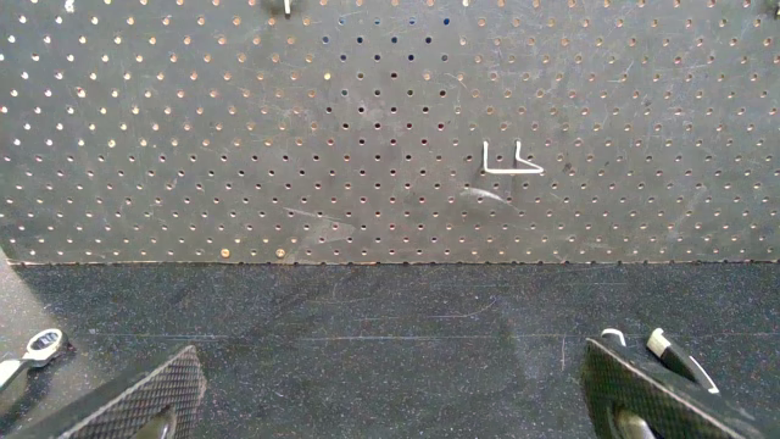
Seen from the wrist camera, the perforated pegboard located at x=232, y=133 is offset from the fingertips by 13.8 cm to the left.
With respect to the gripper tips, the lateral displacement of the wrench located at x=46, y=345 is 24.8 cm to the left.
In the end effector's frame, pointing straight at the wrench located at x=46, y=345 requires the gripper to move down.
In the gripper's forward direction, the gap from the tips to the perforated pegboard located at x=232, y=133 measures 24.1 cm.
